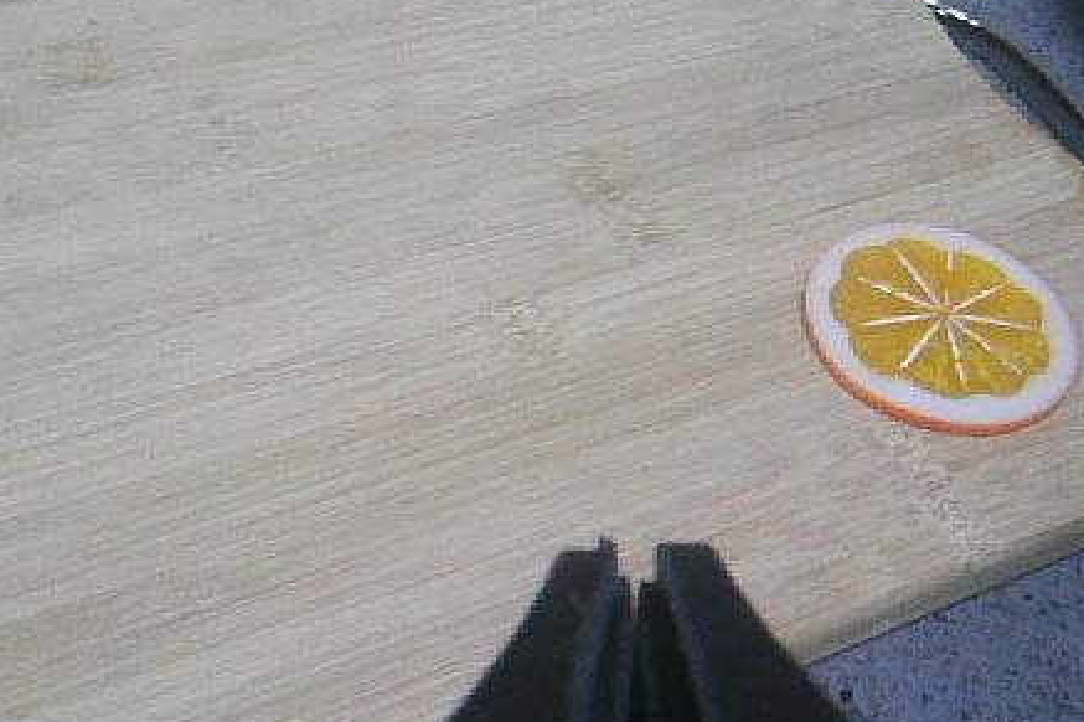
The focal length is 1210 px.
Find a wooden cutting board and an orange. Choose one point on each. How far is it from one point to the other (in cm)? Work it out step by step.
Wooden cutting board: at (321, 274), depth ≈ 25.9 cm
Orange: at (926, 318), depth ≈ 26.0 cm
Gap across the image ≈ 12.9 cm
Depth gap = 26.0 - 25.9 = 0.1 cm
Distance = sqrt(gap across the image^2 + depth gap^2) = sqrt(12.9^2 + 0.1^2) = 12.9 cm
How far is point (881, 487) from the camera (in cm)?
23.8
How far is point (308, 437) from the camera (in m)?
0.233
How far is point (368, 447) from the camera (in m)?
0.233
